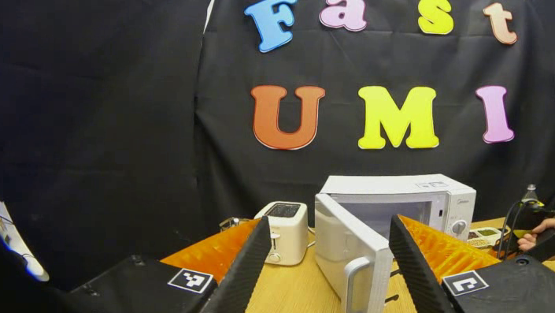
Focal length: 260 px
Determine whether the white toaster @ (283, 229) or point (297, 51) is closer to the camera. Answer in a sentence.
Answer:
Comparing how far the white toaster @ (283, 229) and point (297, 51) are from the camera, the nearer is the white toaster @ (283, 229).
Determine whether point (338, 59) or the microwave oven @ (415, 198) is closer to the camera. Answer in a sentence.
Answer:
Comparing how far point (338, 59) and the microwave oven @ (415, 198) are from the camera, the nearer is the microwave oven @ (415, 198).
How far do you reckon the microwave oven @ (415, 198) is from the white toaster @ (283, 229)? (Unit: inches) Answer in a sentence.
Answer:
The microwave oven @ (415, 198) and the white toaster @ (283, 229) are 12.6 in apart.
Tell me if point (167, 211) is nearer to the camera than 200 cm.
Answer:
Yep.
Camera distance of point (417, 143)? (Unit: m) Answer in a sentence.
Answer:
Relative to the camera, point (417, 143) sits at a depth of 0.870 m.
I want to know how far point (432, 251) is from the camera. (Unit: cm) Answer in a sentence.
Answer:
Point (432, 251) sits 9.9 cm from the camera.
